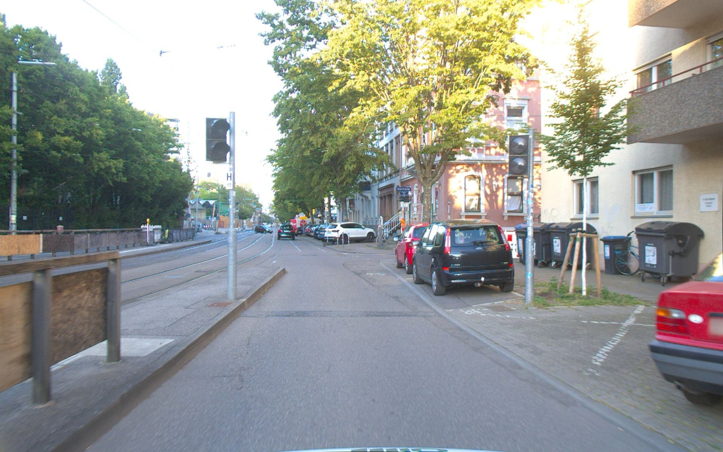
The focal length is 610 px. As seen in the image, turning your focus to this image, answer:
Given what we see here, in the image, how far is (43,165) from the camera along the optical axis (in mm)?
43121

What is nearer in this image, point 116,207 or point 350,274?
point 350,274

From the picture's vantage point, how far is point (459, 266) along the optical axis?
1274cm

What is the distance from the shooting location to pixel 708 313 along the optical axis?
176 inches

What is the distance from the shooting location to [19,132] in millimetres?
41346

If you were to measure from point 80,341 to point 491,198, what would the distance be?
1239 inches

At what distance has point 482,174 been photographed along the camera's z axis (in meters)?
35.1

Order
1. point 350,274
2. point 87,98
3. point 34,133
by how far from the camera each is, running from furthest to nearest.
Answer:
point 87,98, point 34,133, point 350,274

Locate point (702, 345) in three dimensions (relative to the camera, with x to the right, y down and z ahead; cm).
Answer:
(246, 86, 446)

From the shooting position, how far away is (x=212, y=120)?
1077cm

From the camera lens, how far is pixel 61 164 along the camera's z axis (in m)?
45.0

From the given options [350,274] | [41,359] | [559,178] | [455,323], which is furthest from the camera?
[559,178]

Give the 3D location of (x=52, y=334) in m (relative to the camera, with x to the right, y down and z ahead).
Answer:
(-2.42, 0.82, 4.67)

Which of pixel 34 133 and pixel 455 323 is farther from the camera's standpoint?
pixel 34 133

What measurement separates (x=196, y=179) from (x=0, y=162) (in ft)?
119

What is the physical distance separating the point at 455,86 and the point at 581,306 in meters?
13.8

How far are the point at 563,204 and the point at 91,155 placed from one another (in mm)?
38278

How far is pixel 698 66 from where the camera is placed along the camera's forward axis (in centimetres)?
1482

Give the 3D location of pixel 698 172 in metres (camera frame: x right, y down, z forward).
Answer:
(8.04, -1.16, 14.77)

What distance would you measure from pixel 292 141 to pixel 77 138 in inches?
626

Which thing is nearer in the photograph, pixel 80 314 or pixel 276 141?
pixel 80 314

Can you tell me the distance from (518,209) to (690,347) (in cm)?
3166

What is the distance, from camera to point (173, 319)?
863 centimetres
